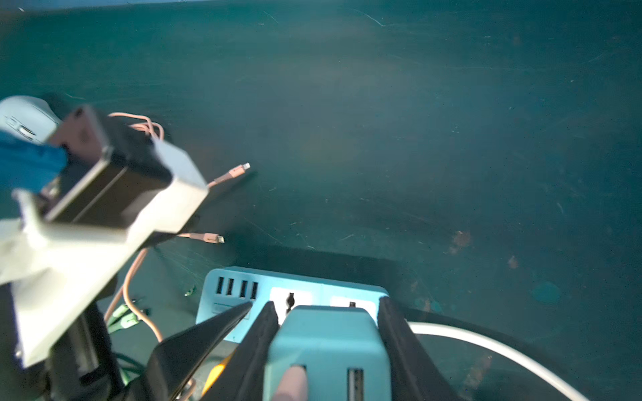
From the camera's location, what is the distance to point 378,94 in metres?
0.26

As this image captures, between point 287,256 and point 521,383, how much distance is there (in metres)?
0.21

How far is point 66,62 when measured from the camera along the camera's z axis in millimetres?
358

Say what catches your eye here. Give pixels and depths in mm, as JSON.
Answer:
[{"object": "teal adapter", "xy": [329, 348], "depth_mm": 69}, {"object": "pink plug", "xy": [291, 381], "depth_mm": 62}]

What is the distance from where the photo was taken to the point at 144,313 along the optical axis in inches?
8.95

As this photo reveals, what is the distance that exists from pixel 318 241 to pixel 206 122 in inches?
7.88

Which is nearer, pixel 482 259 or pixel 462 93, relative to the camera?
pixel 482 259

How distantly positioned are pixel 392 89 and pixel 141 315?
343 mm

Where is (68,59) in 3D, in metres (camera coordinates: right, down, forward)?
(-0.406, -0.191, 0.359)

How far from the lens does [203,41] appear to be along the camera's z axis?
1.066 feet

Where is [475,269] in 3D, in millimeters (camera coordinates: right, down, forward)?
(134, 66, 195)

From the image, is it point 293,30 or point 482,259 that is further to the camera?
point 293,30

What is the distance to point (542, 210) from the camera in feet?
0.66

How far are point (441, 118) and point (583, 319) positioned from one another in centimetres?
19.3

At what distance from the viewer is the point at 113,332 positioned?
0.748ft

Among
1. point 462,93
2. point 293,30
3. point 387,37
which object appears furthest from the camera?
point 293,30

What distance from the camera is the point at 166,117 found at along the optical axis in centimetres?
29.5

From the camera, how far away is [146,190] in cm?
9.9
